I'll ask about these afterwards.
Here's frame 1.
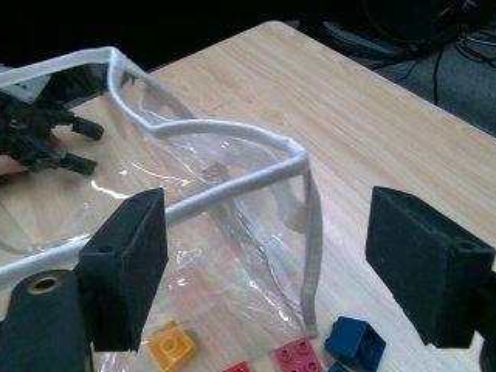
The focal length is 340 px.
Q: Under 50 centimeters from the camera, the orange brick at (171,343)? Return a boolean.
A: true
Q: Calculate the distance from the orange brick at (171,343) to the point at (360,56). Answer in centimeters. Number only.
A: 166.0
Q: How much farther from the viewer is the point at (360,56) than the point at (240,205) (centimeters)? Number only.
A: 124.6
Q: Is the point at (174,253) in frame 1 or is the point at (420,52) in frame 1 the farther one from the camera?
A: point at (420,52) in frame 1
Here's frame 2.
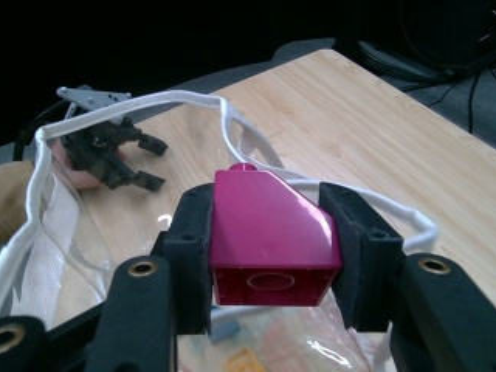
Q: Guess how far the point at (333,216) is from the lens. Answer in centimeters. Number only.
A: 9.3
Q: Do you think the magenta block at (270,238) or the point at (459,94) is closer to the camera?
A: magenta block at (270,238)
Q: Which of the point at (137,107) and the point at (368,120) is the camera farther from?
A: point at (368,120)
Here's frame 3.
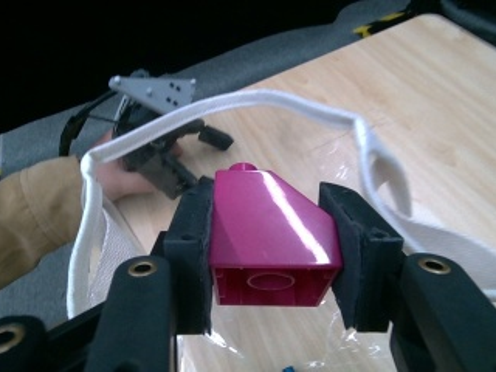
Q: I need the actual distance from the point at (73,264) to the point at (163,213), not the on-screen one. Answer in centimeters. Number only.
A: 24.9
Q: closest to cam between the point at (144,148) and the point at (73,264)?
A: point at (73,264)
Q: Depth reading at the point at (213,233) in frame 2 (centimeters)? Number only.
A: 9.1
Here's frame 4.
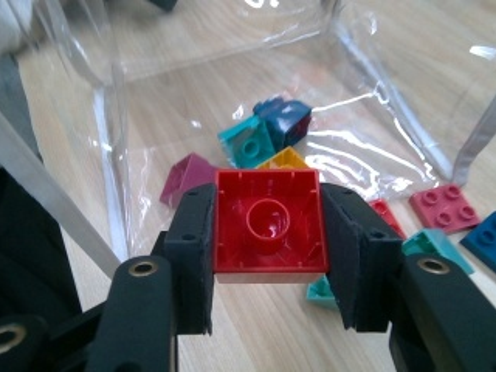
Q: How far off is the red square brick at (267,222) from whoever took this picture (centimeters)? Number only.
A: 10.5
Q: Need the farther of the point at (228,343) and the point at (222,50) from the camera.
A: point at (222,50)
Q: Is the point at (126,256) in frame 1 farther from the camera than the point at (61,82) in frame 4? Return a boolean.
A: false
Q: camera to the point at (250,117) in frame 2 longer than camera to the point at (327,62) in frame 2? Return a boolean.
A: false
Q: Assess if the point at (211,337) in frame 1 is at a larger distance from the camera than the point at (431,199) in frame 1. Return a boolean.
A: false
